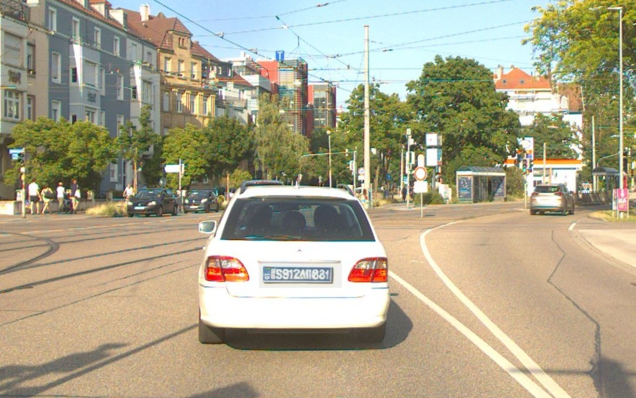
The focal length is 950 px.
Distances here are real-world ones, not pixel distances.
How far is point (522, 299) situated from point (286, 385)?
20.6 ft

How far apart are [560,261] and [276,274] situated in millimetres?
12172

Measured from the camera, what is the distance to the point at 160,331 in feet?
33.3

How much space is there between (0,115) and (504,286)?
1974 inches

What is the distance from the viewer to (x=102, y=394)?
714 centimetres

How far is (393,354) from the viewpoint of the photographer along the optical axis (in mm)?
8424

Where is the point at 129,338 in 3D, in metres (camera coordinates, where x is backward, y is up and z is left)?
(-9.66, -1.32, 1.86)

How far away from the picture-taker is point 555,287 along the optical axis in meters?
14.5

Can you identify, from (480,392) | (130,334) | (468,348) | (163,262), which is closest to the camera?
(480,392)

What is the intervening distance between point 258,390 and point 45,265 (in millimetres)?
11662

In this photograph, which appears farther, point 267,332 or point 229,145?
point 229,145

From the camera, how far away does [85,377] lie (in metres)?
7.83

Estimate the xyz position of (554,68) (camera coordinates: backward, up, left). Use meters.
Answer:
(-47.05, 6.26, -11.92)

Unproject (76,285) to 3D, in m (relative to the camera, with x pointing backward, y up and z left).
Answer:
(-14.51, -1.22, 3.58)

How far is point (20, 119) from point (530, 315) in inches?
2191

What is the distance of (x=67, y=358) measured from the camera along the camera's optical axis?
862cm

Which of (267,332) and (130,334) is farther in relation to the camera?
(130,334)

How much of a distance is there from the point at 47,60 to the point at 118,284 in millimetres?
56270

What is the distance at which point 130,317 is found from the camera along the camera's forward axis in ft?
36.6

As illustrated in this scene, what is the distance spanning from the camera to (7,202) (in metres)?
51.7

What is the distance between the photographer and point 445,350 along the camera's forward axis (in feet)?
29.7

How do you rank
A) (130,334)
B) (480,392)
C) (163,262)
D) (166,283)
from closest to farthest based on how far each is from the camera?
(480,392) < (130,334) < (166,283) < (163,262)

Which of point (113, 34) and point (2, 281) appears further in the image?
point (113, 34)
